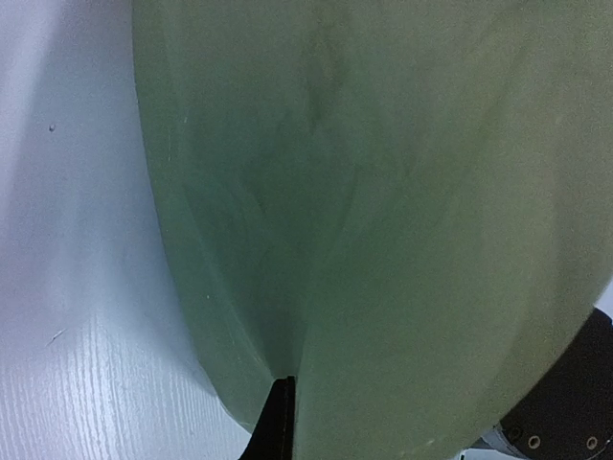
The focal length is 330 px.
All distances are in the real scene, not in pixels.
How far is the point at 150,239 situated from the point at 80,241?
0.150ft

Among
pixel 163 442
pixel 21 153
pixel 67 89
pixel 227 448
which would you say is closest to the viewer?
pixel 21 153

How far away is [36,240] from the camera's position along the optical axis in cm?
13.8

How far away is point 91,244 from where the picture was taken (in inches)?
6.38

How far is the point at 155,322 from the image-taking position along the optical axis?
0.186 meters

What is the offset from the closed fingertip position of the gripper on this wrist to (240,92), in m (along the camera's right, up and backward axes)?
(-0.027, 0.114, -0.050)

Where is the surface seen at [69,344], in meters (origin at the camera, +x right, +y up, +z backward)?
(-0.128, -0.067, -0.143)

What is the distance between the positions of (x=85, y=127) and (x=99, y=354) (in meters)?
0.134

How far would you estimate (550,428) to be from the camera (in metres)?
0.064

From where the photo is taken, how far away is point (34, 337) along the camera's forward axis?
0.422 ft

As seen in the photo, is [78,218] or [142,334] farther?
[142,334]

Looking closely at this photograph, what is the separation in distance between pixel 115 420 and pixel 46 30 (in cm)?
24.8

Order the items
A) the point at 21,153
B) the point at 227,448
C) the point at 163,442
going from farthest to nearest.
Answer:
1. the point at 227,448
2. the point at 163,442
3. the point at 21,153

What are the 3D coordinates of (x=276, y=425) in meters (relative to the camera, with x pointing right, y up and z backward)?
(-0.005, -0.047, -0.066)

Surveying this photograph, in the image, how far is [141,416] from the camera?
0.546 ft

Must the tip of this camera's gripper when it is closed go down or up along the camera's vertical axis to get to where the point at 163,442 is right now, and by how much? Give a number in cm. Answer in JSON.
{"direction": "down", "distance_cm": 9.5}

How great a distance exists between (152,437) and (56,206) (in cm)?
15.7

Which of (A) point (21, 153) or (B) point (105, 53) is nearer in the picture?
(A) point (21, 153)

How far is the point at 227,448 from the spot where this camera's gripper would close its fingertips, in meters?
0.176

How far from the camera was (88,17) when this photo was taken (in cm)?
16.0

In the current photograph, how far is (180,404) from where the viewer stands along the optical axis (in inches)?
7.42

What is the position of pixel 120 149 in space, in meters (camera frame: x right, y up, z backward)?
(-0.111, 0.047, -0.180)

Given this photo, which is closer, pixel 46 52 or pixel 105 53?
pixel 46 52

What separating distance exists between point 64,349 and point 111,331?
3.2 cm

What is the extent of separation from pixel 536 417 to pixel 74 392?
216mm

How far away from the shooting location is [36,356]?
0.419 ft
